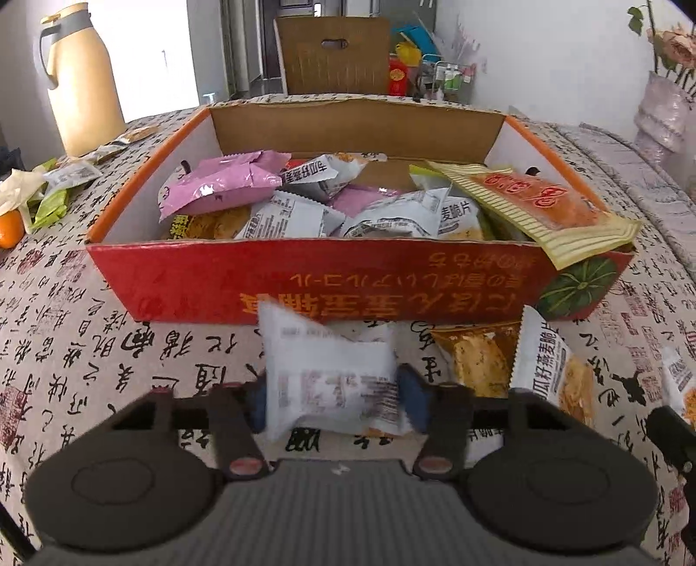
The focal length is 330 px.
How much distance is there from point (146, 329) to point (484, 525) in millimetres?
209

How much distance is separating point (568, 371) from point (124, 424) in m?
0.19

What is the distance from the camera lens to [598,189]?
34.0cm

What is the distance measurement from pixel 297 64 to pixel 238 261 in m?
1.04

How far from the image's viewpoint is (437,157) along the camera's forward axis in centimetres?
33.0

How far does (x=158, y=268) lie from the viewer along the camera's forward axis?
14.6 centimetres

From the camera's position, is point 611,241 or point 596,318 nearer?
point 611,241

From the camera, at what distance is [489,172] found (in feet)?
0.83

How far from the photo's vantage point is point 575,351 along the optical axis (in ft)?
0.57

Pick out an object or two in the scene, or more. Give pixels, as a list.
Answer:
- white snack packet [330,375]

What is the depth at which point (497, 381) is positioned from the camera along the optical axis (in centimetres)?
14.8

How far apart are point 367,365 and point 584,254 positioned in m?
0.12

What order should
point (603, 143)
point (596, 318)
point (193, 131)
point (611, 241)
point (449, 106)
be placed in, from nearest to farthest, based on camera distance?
1. point (611, 241)
2. point (596, 318)
3. point (193, 131)
4. point (449, 106)
5. point (603, 143)

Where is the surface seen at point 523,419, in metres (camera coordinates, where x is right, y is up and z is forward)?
(0.049, -0.034, 0.072)

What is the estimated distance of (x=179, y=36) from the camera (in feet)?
5.58

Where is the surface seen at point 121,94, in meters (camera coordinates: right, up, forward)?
(-1.926, 1.712, 1.946)

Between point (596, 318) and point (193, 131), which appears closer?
point (596, 318)

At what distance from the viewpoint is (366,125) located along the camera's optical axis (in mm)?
306
